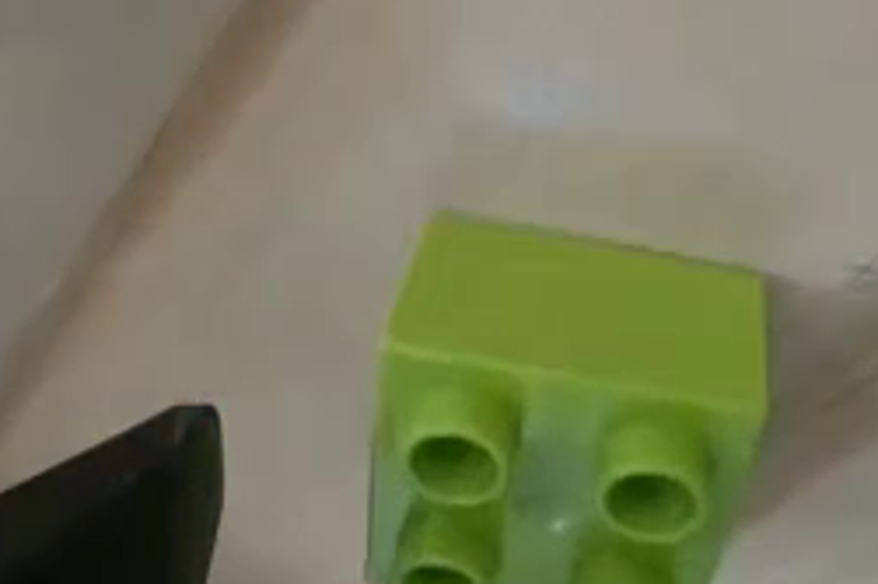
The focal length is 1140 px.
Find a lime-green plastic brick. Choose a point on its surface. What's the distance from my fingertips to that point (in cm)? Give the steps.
Where the fingertips would meet: at (622, 446), depth: about 11.0 cm
Lime-green plastic brick: at (571, 347), depth: about 9.2 cm
Forward = object depth - fingertip depth = 9.2 - 11.0 = -1.8 cm
Right of the fingertips: about -0.6 cm
Down from the fingertips: about -1.1 cm
Straight-line distance = sqrt(forward^2 + right^2 + down^2) = sqrt((-1.8)^2 + (-0.6)^2 + (-1.1)^2) = 2.2 cm
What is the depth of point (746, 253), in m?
0.10
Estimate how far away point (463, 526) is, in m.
0.10
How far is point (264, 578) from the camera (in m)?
0.14
